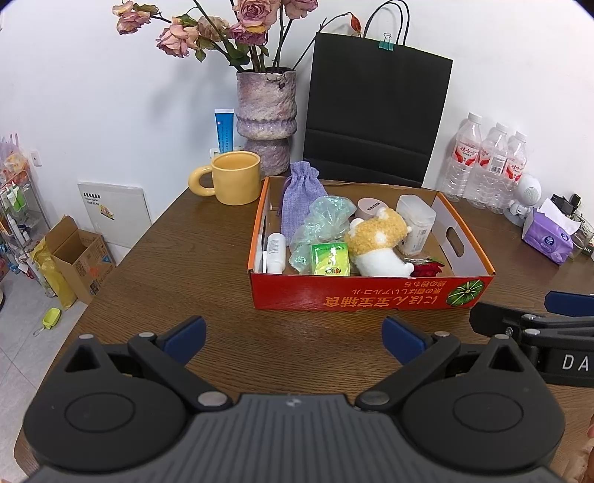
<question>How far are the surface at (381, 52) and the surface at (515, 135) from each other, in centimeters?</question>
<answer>~40 centimeters</answer>
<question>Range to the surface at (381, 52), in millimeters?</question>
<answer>~381 millimeters</answer>
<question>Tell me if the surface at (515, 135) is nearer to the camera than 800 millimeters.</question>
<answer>yes</answer>
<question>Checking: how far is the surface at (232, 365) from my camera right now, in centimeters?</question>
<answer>~29 centimeters</answer>
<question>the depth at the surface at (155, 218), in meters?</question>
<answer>~0.95 meters</answer>
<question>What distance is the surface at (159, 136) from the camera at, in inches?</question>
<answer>~28 inches</answer>
